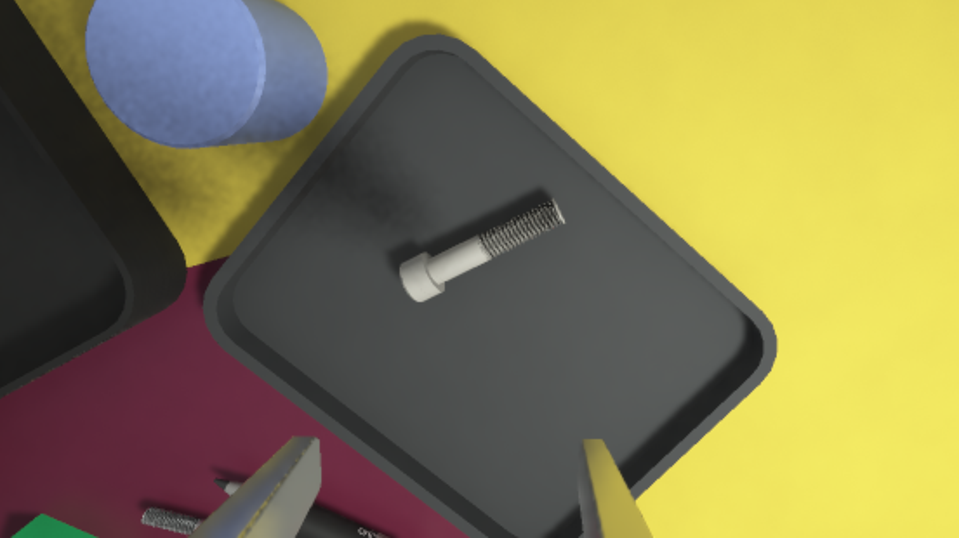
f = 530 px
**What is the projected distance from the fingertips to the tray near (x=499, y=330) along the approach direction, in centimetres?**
11 cm

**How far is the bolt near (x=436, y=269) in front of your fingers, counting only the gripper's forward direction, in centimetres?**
10 cm

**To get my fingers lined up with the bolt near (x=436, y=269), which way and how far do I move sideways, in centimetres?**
2 cm to the left

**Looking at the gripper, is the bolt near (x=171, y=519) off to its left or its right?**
left

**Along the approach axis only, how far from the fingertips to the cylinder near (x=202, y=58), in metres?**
0.07 m

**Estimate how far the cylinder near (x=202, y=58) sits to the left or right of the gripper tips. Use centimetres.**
9 cm to the left

